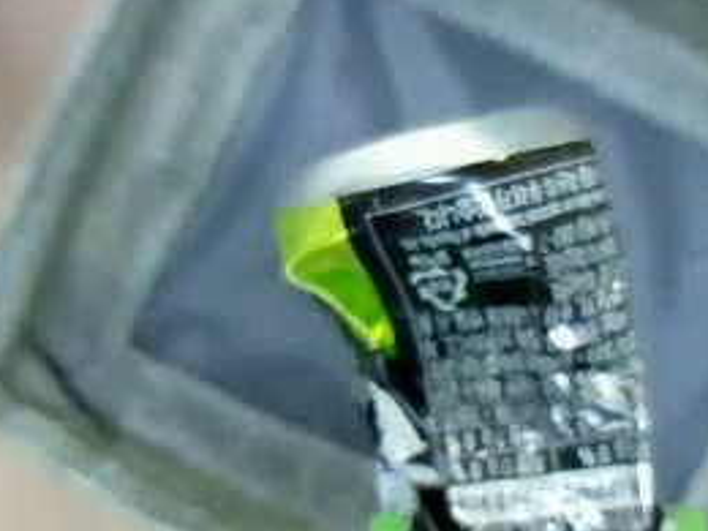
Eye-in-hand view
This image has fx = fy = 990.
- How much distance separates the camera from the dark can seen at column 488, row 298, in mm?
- 128 mm
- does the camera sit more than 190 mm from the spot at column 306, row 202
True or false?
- False
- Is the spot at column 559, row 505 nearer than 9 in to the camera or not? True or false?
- True
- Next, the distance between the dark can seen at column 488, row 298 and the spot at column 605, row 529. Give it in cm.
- 3.5 cm
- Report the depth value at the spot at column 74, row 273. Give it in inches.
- 13.2 in
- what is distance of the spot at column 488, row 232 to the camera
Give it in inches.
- 5.0 in
